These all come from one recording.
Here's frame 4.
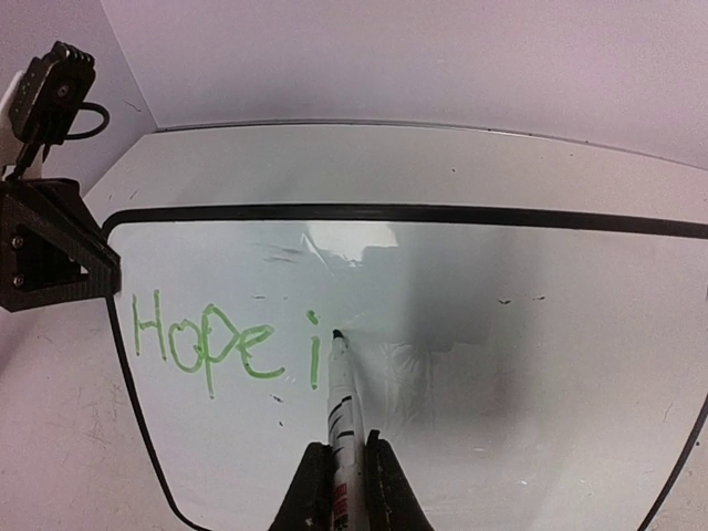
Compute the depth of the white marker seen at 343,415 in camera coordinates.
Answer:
approximately 10.1 cm
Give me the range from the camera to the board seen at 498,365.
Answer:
approximately 13.8 cm
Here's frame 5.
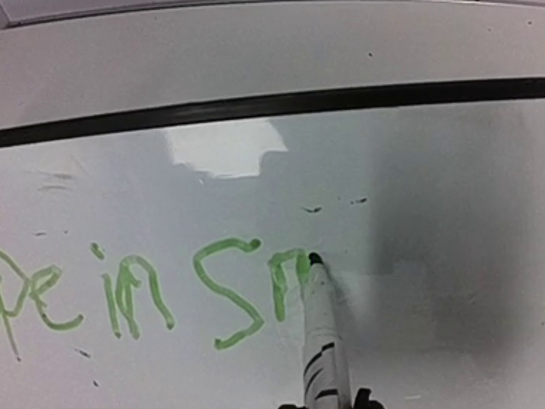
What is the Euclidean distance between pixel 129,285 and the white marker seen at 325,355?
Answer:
approximately 7.2 cm
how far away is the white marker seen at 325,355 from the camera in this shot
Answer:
approximately 10.6 cm
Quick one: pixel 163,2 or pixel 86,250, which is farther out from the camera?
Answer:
pixel 163,2
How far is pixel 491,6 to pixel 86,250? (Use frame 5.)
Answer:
approximately 47.1 cm
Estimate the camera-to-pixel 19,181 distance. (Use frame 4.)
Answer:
approximately 14.9 cm
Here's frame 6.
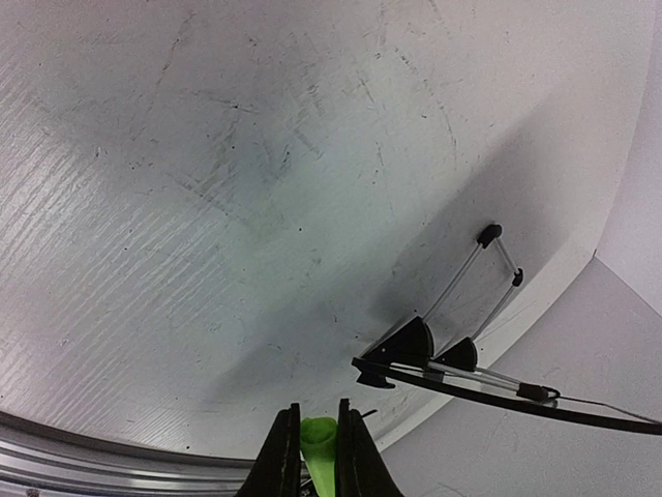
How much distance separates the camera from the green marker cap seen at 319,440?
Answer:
approximately 7.5 cm
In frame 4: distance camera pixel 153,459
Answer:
approximately 18.8 cm
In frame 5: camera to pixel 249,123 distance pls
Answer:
approximately 12.9 cm
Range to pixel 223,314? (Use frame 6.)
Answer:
approximately 17.4 cm
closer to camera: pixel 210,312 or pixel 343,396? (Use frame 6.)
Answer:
pixel 210,312
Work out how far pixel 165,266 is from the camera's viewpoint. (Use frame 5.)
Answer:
approximately 14.6 cm
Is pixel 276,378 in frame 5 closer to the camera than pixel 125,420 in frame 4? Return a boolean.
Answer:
true
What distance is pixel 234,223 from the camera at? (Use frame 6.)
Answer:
approximately 14.5 cm
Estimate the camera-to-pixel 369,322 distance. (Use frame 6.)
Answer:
approximately 25.6 cm
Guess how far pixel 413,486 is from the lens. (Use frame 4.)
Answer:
approximately 16.0 cm
